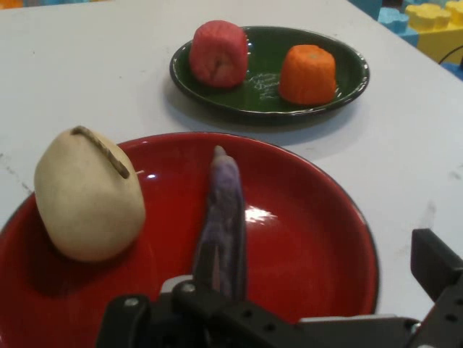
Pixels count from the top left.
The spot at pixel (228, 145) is 2.9 cm above the work surface.
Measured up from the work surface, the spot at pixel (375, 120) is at 0.0 cm.
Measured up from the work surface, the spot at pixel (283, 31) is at 2.8 cm.
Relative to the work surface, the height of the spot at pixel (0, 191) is 0.0 cm.
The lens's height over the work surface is 24.7 cm.
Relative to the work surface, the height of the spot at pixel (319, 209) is 1.8 cm.
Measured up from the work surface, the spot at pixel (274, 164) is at 2.4 cm.
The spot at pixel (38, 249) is 1.6 cm above the work surface.
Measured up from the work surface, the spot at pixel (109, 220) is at 4.7 cm.
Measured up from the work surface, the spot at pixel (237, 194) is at 3.5 cm.
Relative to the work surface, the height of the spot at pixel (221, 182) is 3.5 cm.
